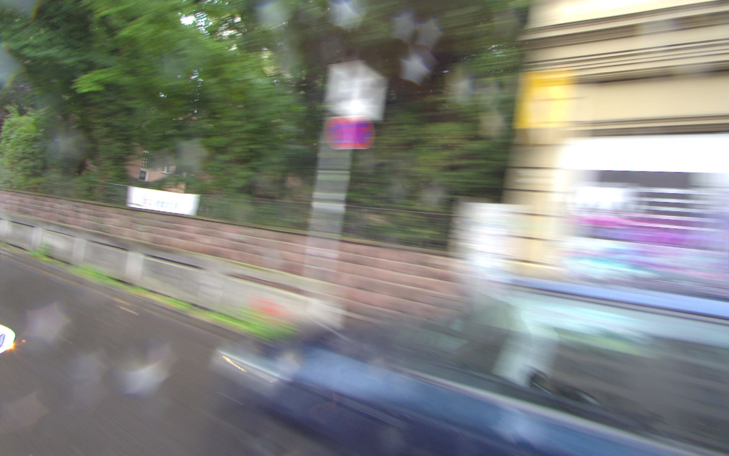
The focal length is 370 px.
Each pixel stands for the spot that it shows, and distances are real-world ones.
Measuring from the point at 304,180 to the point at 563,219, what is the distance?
4904 millimetres

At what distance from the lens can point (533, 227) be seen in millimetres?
5215

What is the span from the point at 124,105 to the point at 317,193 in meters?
8.03

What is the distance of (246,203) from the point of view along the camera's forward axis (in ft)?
29.3

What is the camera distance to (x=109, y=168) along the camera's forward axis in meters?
11.9

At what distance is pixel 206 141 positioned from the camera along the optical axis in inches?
395

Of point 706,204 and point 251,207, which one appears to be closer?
point 706,204

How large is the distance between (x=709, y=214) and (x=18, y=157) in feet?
73.5

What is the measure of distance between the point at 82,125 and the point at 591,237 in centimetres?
1636

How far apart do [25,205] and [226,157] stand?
1054cm

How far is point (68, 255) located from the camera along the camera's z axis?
316 inches

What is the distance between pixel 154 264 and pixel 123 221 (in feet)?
18.0

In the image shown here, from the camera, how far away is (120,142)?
11915 mm

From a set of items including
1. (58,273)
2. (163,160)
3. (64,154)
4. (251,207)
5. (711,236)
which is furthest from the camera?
(64,154)

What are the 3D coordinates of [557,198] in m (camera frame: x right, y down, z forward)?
(2.62, -0.52, 5.14)

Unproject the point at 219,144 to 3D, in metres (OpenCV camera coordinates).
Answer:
(-3.74, -2.29, 9.55)

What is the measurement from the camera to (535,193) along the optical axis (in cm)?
521

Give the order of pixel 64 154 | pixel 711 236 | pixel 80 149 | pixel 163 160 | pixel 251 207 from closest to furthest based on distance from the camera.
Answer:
pixel 711 236
pixel 251 207
pixel 163 160
pixel 64 154
pixel 80 149

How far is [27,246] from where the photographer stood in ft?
29.8

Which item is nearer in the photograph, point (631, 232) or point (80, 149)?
point (631, 232)

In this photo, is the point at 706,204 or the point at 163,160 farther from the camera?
the point at 163,160

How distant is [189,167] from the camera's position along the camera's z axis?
11.5m

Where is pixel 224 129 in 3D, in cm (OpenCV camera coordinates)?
(-374, -278, 990)
